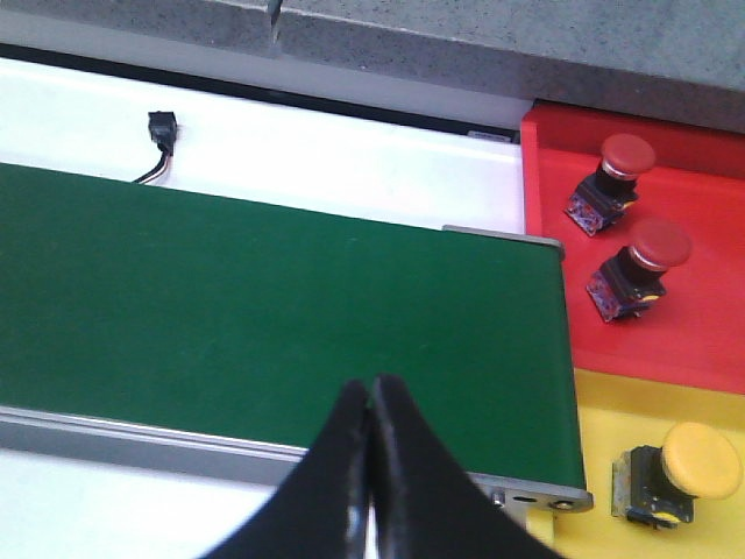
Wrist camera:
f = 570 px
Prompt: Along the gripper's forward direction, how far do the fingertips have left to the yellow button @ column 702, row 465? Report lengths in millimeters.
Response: 131 mm.

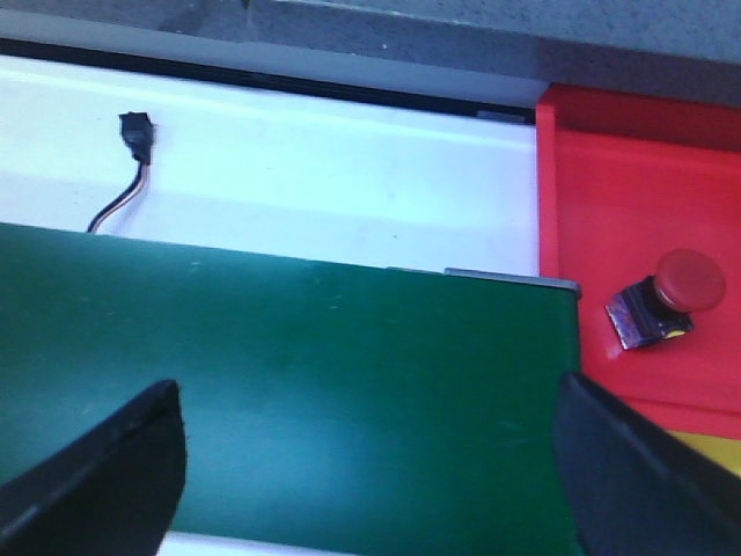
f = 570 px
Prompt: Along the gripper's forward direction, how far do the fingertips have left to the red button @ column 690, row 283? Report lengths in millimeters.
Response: 200 mm.

